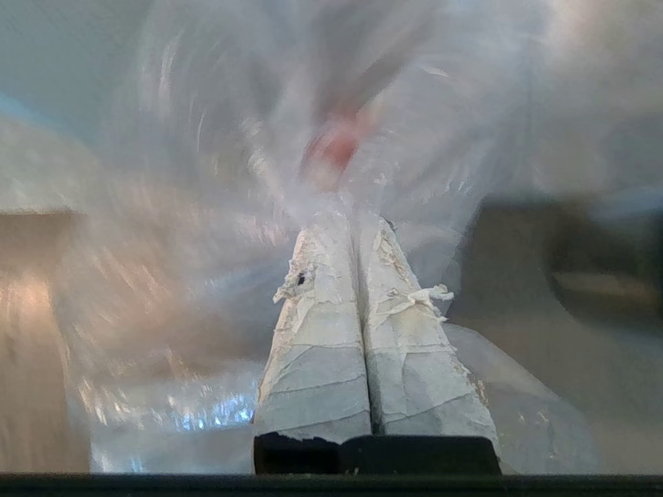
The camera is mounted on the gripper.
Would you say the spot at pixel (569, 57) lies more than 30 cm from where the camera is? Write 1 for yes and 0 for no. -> 1
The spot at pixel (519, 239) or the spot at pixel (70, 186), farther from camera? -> Between the spot at pixel (519, 239) and the spot at pixel (70, 186), the object deeper in the scene is the spot at pixel (70, 186).
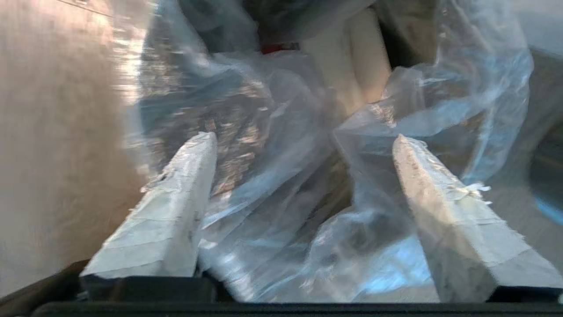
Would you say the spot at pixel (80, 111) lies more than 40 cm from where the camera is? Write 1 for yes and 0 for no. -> 1
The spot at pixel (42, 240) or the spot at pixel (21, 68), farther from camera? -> Between the spot at pixel (42, 240) and the spot at pixel (21, 68), the object deeper in the scene is the spot at pixel (42, 240).
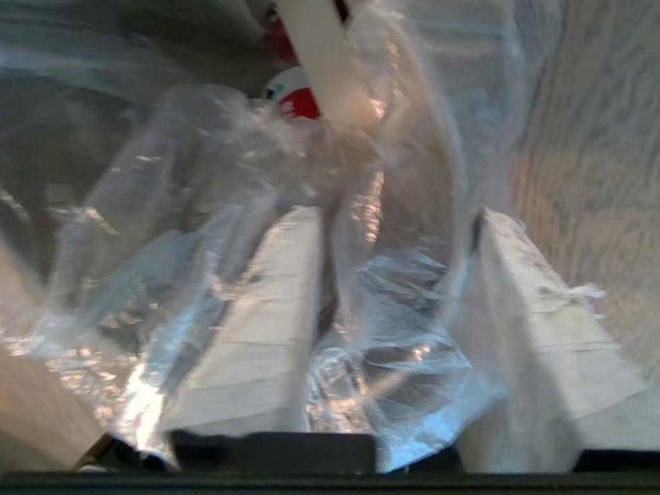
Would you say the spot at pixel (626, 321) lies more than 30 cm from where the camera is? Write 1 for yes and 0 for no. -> 1
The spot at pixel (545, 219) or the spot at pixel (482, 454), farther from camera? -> Between the spot at pixel (545, 219) and the spot at pixel (482, 454), the object deeper in the scene is the spot at pixel (482, 454).
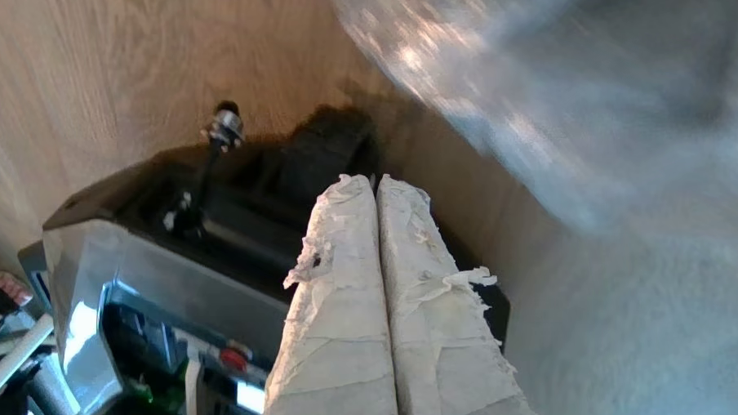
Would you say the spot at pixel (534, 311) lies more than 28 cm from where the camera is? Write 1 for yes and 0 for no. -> 1
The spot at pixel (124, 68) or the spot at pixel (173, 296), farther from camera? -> Between the spot at pixel (124, 68) and the spot at pixel (173, 296), the object deeper in the scene is the spot at pixel (124, 68).
